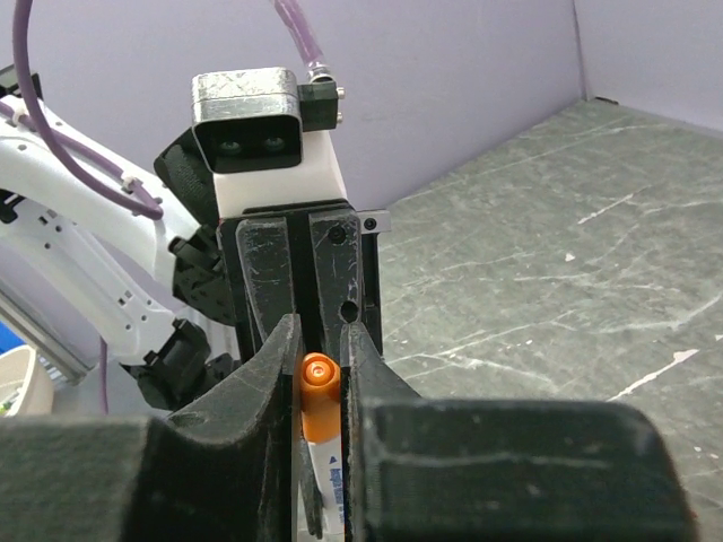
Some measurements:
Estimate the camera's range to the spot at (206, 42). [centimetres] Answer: 67.1
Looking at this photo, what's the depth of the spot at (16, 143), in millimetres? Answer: 339
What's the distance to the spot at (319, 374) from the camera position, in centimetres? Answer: 12.6
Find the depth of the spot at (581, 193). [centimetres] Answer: 67.7
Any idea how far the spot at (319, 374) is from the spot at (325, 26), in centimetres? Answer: 69.9
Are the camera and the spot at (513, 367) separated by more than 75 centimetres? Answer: no
